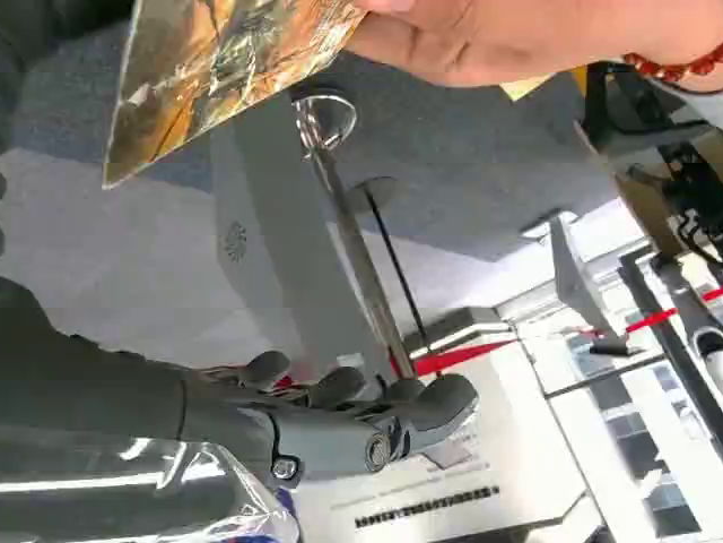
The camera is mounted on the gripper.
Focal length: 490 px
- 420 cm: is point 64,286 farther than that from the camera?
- no
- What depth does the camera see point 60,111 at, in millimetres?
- roughly 1189 mm
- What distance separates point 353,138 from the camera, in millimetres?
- roughly 1795 mm
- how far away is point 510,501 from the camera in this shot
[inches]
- roughly 178.6 in
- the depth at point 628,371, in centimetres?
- roughly 465.5 cm
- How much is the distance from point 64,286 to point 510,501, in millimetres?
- roughly 4197 mm
